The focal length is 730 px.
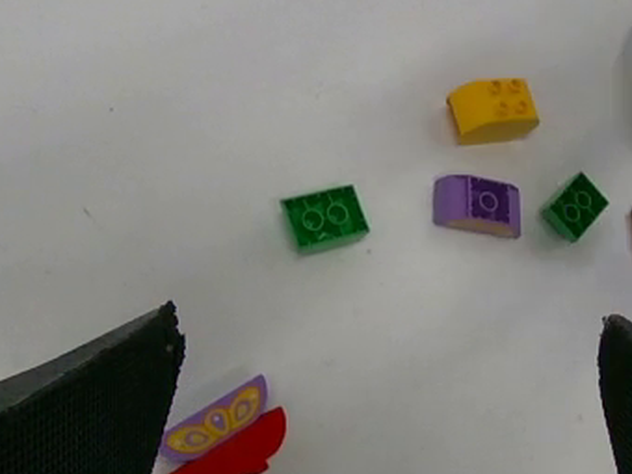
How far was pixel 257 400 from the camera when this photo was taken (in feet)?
1.23

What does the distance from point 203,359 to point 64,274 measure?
3.33 inches

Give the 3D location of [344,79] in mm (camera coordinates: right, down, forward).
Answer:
(20, -106, 492)

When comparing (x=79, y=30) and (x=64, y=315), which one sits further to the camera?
(x=79, y=30)

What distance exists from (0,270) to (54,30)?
14.5 cm

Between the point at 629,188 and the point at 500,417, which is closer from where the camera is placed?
the point at 500,417

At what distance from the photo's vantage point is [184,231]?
42.5 centimetres

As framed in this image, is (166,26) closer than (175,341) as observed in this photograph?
No

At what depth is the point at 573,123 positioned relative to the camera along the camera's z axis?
54.3 cm

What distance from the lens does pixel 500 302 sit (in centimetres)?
47.2

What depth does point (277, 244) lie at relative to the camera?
43.9cm

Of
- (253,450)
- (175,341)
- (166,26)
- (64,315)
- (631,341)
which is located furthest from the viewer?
(166,26)

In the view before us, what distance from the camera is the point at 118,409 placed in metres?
0.12

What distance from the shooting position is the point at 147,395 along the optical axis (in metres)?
0.14

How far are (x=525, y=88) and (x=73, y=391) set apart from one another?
441 millimetres

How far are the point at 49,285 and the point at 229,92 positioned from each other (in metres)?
0.16

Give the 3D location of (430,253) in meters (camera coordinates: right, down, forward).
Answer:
(0.075, 0.011, 0.468)

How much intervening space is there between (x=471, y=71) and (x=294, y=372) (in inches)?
10.26

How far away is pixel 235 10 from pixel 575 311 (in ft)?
1.00

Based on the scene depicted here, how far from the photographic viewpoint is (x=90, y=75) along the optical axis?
1.440ft

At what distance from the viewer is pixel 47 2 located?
0.45m

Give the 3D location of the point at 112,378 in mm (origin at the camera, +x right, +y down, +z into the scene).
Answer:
(-32, 23, 122)

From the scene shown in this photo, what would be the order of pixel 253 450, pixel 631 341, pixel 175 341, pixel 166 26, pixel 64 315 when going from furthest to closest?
pixel 166 26 > pixel 64 315 > pixel 253 450 > pixel 175 341 > pixel 631 341
